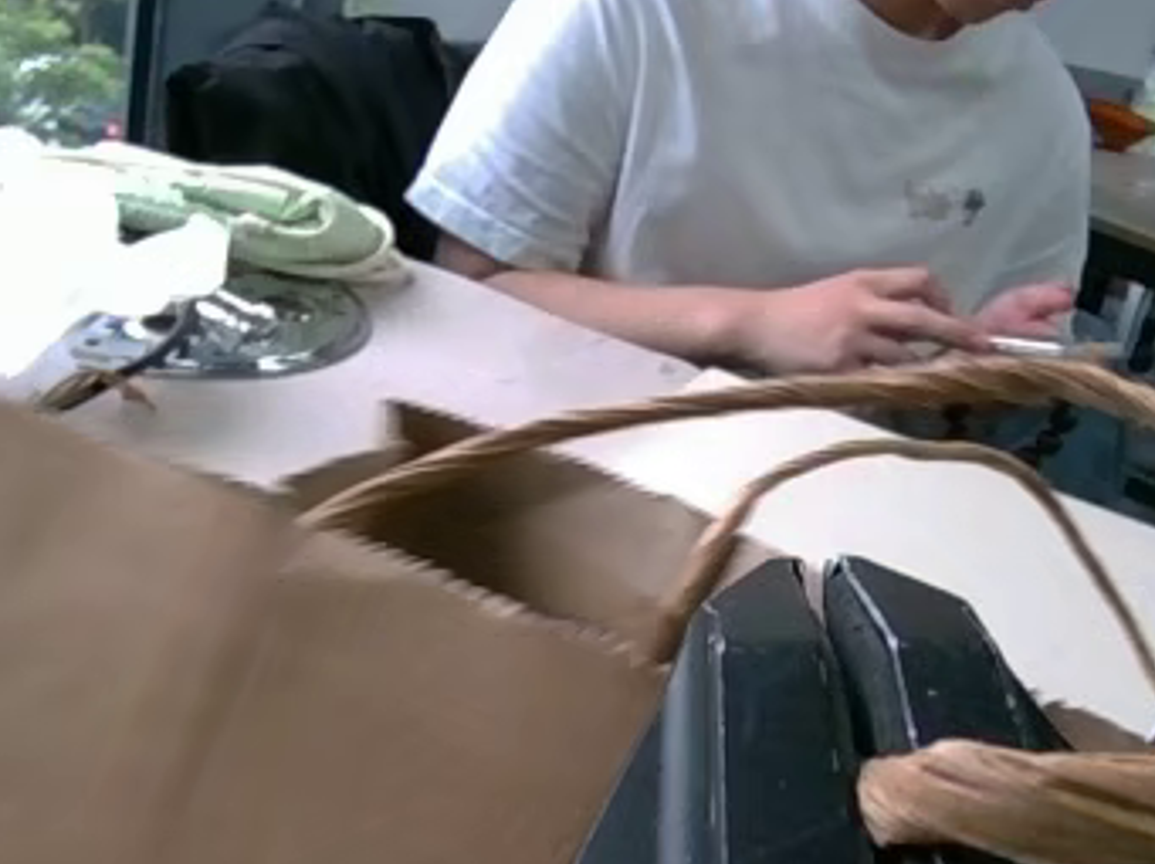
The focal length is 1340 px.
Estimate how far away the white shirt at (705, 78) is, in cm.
96.2
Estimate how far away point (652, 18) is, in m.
0.861
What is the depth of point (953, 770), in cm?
6.4
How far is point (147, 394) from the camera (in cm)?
54.7
